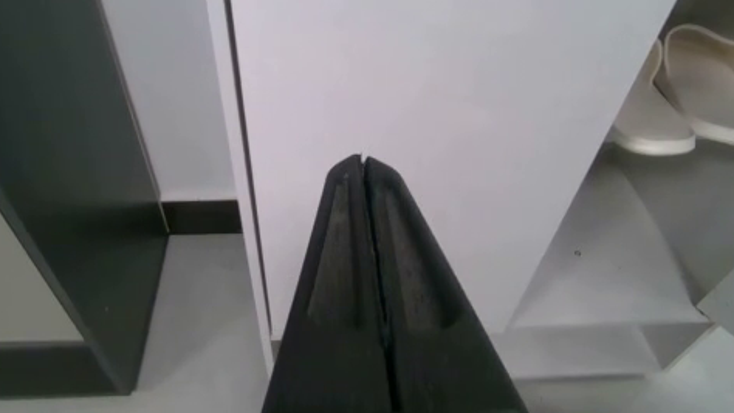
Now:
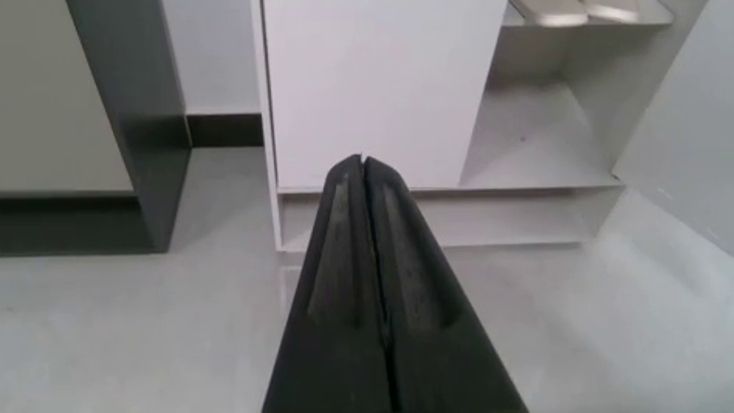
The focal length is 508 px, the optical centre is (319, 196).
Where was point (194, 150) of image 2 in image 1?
[172, 239]
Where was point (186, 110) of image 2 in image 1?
[160, 196]
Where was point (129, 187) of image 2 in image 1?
[80, 335]
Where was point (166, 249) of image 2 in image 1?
[133, 388]
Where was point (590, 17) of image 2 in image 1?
[699, 141]
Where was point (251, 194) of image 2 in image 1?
[240, 303]
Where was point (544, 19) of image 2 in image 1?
[636, 144]
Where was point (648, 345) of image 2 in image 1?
out of view
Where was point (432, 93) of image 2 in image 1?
[483, 240]
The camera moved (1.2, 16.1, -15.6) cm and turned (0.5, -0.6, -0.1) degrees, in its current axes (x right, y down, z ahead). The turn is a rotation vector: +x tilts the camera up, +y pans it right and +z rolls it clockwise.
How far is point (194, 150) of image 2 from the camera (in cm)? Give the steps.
In image 1: (172, 239)
Lens distortion: small
Without the rotation = (172, 239) rotated by (-0.5, 0.6, 0.1) degrees = (178, 243)
Disparity in y = 243 - 150 = 93 px
Pixels from centre = 243 - 196 = 47 px
Depth = (focal length * move down - pixels from centre * move ahead) / disparity = (508 * 16.1 - 47 * (-15.6)) / 93 = (8178.8 - (-733.2)) / 93 = 8912 / 93 = 95.8 cm
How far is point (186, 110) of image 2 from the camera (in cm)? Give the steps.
In image 1: (160, 196)
Lens distortion: small
Without the rotation = (160, 196) rotated by (-0.5, 0.6, 0.1) degrees = (166, 200)
Disparity in y = 200 - 110 = 90 px
Pixels from centre = 200 - 196 = 4 px
Depth = (focal length * move down - pixels from centre * move ahead) / disparity = (508 * 16.1 - 4 * (-15.6)) / 90 = (8178.8 - (-62.4)) / 90 = 8241.2 / 90 = 91.6 cm
